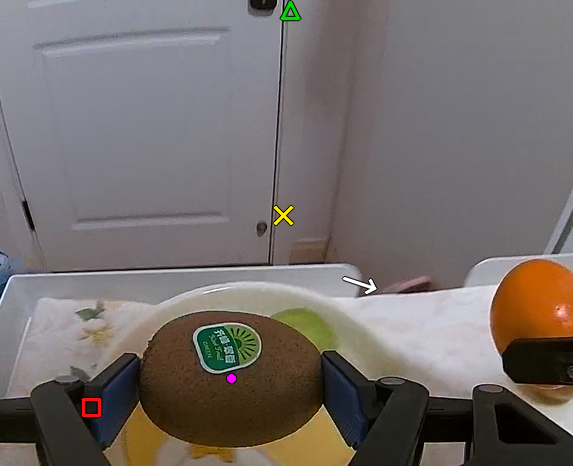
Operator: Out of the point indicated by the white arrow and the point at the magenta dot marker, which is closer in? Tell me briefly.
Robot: Should be the point at the magenta dot marker.
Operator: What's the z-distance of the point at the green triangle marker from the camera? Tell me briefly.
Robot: Depth: 99.9 cm.
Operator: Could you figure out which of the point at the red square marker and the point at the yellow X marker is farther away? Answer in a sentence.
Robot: The point at the yellow X marker is deeper.
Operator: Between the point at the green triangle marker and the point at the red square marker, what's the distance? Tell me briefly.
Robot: Around 107.7 cm.
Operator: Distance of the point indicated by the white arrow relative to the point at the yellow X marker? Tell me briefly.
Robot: roughly 42.2 cm
